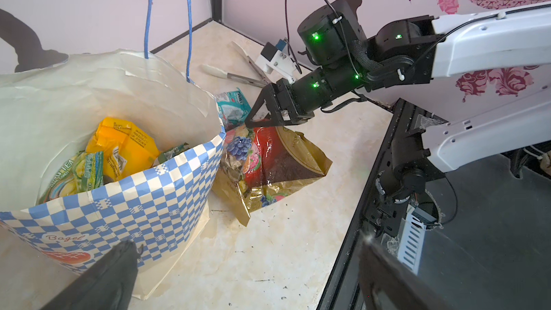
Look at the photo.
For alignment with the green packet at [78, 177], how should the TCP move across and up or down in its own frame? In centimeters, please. left 29, down 17
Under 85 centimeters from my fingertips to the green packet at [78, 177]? Yes.
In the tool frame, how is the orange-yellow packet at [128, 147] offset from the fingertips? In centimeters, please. left 21, down 13, forward 29
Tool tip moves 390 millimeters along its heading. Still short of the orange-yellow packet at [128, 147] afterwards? No.
